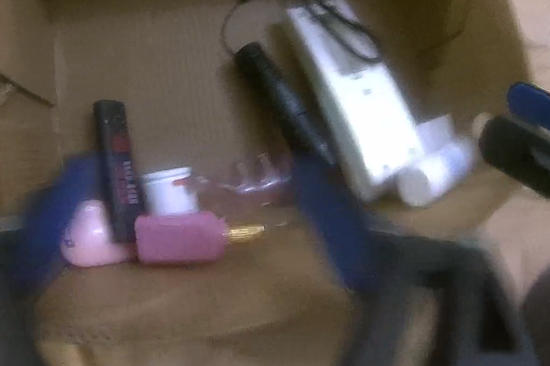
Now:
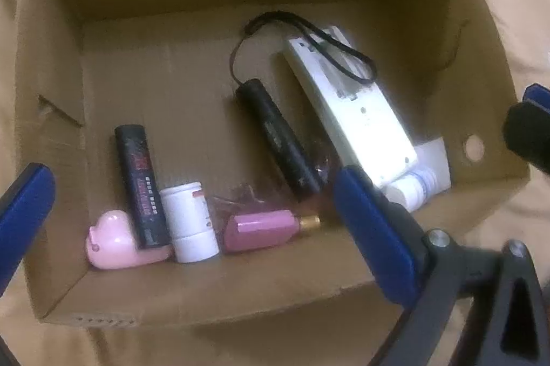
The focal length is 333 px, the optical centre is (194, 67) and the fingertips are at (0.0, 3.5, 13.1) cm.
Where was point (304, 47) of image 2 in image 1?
[305, 18]
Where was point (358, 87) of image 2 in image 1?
[362, 66]
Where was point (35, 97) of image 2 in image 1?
out of view
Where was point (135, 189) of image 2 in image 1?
[112, 175]
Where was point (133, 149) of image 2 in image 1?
[111, 128]
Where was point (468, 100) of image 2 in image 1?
[477, 73]
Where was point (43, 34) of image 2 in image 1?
[3, 3]
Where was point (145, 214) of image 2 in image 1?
[122, 204]
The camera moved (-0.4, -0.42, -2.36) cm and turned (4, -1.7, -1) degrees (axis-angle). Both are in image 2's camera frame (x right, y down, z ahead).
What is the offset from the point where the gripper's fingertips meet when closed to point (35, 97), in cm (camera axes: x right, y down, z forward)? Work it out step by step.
Match in image 1: out of view, so can't triangulate
Depth by eye ≈ 13.8 cm
Right of the camera ≈ -7.2 cm
Down from the camera ≈ 1.4 cm
Offset = (right, down, depth) − fingertips = (-7.2, 1.4, 13.8) − (0.0, 3.5, 13.1) = (-7.2, -2.1, 0.7) cm
If I closed now, would that point be between the fingertips? no
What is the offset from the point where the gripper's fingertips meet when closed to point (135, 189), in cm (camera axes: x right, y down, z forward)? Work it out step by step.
Match in image 1: (112, 175)
Lens distortion: small
With the camera's turn undone = (112, 175) rotated by (-4, 1.7, 1) degrees = (118, 199)
Disparity in x = 118 − 135 = -17 px
Pixels from centre = 118 − 194 = -76 px
Depth = (focal length × move right − pixels from centre × move ahead) ÷ disparity = (333 × (-0.4) − (-76) × (-2.36)) ÷ (-17) = (-133.2 − 179.36) ÷ (-17) = -312.56 ÷ (-17) = 18.4 cm
Right of the camera ≈ -3.5 cm
Down from the camera ≈ 7.1 cm
Offset = (right, down, depth) − fingertips = (-3.5, 7.1, 18.4) − (0.0, 3.5, 13.1) = (-3.5, 3.6, 5.3) cm
If I closed now, would that point be between the fingertips? no
